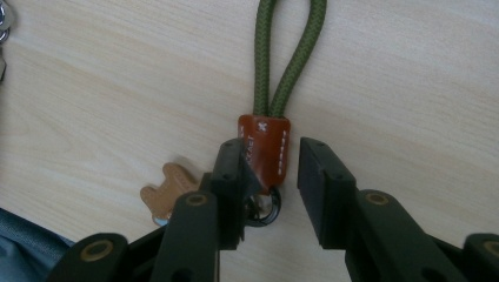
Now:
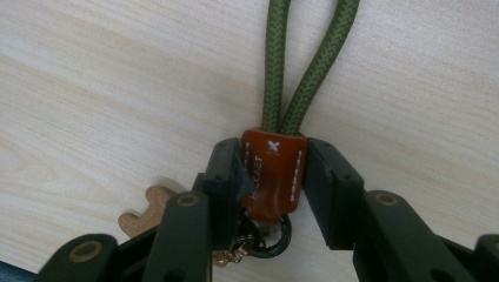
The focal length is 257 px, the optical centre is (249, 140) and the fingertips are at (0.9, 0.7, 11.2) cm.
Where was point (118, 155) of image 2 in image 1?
[141, 139]
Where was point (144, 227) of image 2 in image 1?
[160, 199]
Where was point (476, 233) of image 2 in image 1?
[448, 210]
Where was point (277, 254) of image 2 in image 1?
[269, 222]
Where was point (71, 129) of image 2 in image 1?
[107, 118]
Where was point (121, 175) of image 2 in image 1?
[144, 155]
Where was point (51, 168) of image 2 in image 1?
[90, 150]
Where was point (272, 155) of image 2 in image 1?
[261, 134]
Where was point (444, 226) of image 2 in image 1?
[417, 202]
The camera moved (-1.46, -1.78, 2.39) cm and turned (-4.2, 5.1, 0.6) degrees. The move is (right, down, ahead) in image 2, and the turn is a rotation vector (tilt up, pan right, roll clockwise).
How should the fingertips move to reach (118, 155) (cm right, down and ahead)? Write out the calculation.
In image 1: (141, 139)
Lens distortion: small
With the camera's turn undone = (141, 139) rotated by (4.2, -5.1, -0.6) degrees = (112, 121)
Disparity in y = 121 - 155 = -34 px
Pixels from centre = 121 - 140 = -19 px
Depth = (focal length × move down - pixels from centre × move ahead) / disparity = (257 × (-1.78) - (-19) × 2.39) / (-34) = (-457.46 - (-45.41)) / (-34) = -412.05 / (-34) = 12.1 cm
Right of the camera = (x - centre x) × depth / focal length = (118 - 249) × 12.1 / 257 = -6.2 cm
Down from the camera = (y - centre y) × depth / focal length = (155 - 140) × 12.1 / 257 = 0.7 cm
Offset = (right, down, depth) - fingertips = (-6.2, 0.7, 12.1) - (0.9, 0.7, 11.2) = (-7.1, 0.0, 0.9) cm
If I closed now, would that point be between the fingertips? no
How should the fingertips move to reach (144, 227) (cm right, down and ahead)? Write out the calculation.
In image 1: (160, 199)
Lens distortion: small
With the camera's turn undone = (160, 199) rotated by (4.2, -5.1, -0.6) degrees = (136, 182)
Disparity in y = 182 - 227 = -45 px
Pixels from centre = 182 - 140 = 42 px
Depth = (focal length × move down - pixels from centre × move ahead) / disparity = (257 × (-1.78) - 42 × 2.39) / (-45) = (-457.46 - 100.38) / (-45) = -557.84 / (-45) = 12.4 cm
Right of the camera = (x - centre x) × depth / focal length = (144 - 249) × 12.4 / 257 = -5.1 cm
Down from the camera = (y - centre y) × depth / focal length = (227 - 140) × 12.4 / 257 = 4.2 cm
Offset = (right, down, depth) - fingertips = (-5.1, 4.2, 12.4) - (0.9, 0.7, 11.2) = (-6.0, 3.5, 1.2) cm
If I closed now, would that point be between the fingertips? no
